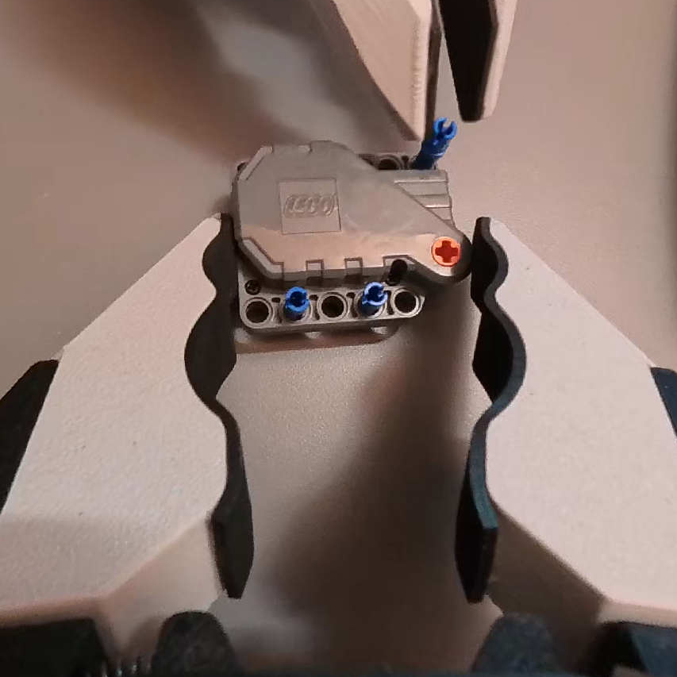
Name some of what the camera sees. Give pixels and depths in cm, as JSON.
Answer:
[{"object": "grey lego motor block", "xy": [340, 220], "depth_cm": 13.2}]

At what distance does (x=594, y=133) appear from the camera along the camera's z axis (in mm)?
170

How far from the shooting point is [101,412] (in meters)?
0.085

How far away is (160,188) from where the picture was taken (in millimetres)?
154

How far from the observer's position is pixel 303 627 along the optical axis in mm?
138

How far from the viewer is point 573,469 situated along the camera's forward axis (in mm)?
77
